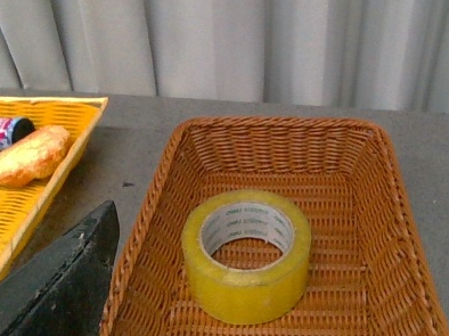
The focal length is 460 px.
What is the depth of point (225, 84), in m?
0.701
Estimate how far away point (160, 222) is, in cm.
41.6
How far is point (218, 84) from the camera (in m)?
0.705
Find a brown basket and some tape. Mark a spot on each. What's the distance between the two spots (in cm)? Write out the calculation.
Brown basket: at (368, 318), depth ~ 37.4 cm
Tape: at (239, 297), depth ~ 34.6 cm
Difference across the image ~ 10.9 cm
Depth difference = 37.4 - 34.6 = 2.8 cm
Straight-line distance = sqrt(difference across the image**2 + depth difference**2) = sqrt(10.9**2 + 2.8**2) = 11.3 cm
